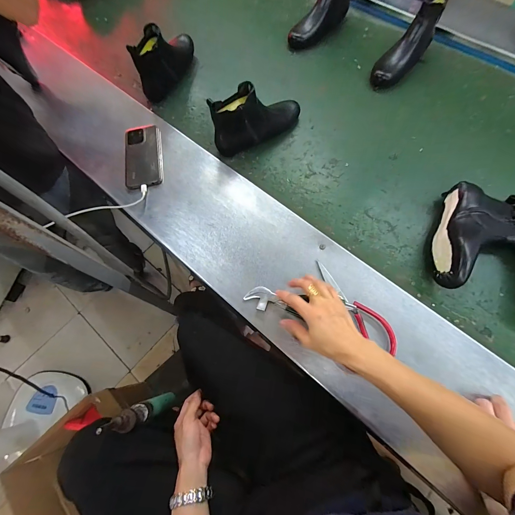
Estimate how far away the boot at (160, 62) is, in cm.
69.2
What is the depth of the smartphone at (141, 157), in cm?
60.6
